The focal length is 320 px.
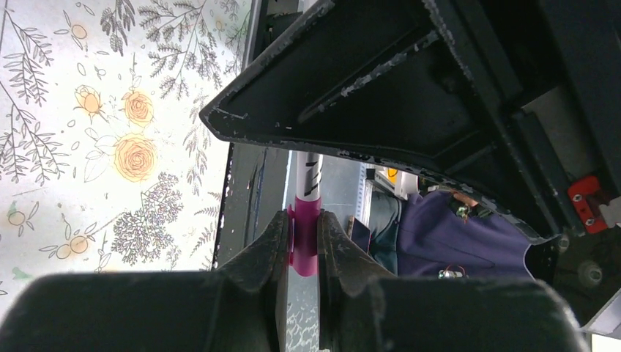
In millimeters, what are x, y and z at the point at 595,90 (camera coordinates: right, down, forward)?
(66, -21, 73)

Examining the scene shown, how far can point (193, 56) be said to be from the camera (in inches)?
12.25

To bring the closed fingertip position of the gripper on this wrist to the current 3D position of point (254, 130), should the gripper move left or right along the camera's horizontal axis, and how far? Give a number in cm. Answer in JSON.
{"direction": "left", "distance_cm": 1.8}

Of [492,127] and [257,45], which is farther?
[257,45]

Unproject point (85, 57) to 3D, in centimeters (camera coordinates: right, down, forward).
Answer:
(-16.3, -8.8, 22.4)

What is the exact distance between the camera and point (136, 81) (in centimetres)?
25.9

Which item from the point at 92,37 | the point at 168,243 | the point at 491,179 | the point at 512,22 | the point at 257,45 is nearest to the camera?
the point at 512,22

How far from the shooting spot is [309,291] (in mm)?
558

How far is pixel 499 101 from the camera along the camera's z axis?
0.083 metres

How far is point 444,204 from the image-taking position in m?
1.057

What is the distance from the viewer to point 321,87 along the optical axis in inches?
3.87

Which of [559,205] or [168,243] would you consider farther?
[168,243]

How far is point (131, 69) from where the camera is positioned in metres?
0.254

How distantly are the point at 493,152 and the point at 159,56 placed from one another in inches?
11.13

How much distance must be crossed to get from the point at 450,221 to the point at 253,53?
0.875m

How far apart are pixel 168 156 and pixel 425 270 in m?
0.897

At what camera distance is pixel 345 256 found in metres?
0.089

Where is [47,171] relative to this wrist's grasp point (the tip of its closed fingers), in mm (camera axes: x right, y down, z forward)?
(-174, -24, 58)

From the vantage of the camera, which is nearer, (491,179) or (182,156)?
(491,179)

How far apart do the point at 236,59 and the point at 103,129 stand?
179mm

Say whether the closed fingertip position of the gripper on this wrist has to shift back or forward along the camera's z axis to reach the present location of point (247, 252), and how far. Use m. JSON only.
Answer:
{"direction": "back", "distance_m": 0.057}

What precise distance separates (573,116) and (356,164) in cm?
66.5

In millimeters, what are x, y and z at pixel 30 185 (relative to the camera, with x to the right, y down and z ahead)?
(-180, 4, 199)

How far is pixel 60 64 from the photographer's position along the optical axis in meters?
0.211

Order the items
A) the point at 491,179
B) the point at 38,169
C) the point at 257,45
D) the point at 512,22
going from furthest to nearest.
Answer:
the point at 257,45 > the point at 38,169 > the point at 491,179 > the point at 512,22

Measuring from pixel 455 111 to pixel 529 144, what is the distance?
0.022 meters

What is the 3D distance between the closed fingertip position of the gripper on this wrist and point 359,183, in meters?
0.630
